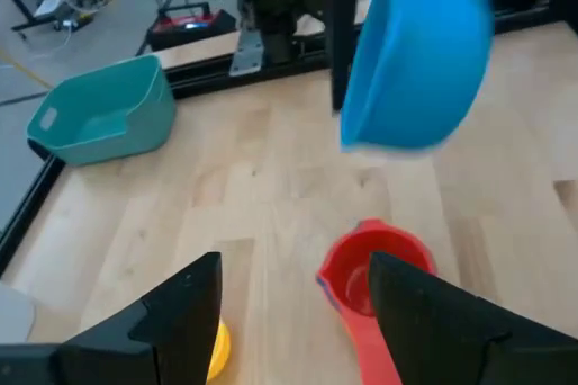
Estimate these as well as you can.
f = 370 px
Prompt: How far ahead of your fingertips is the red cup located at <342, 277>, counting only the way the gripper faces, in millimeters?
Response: 164 mm.

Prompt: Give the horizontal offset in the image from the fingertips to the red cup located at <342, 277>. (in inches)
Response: 2.1 in right.

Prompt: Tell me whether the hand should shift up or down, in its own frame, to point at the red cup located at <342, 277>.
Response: Down.

